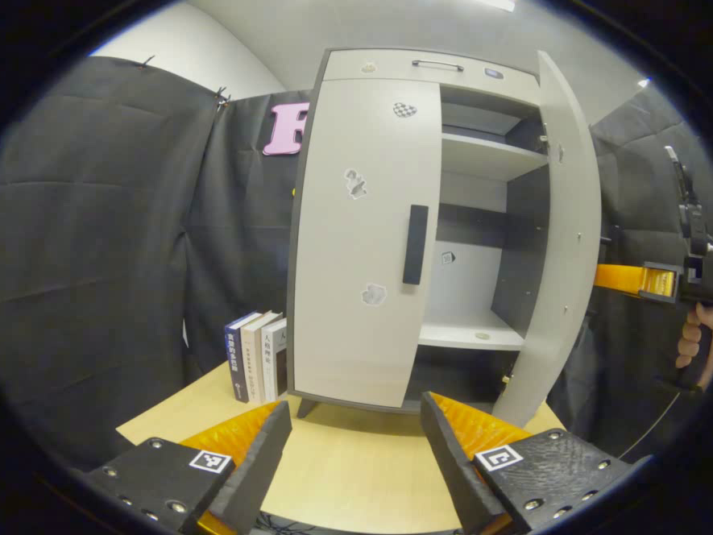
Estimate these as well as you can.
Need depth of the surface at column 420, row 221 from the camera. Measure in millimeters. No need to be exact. That's 439mm.
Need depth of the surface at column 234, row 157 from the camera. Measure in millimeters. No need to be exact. That's 1076mm.
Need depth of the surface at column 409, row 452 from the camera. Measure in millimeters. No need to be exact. That's 481mm.
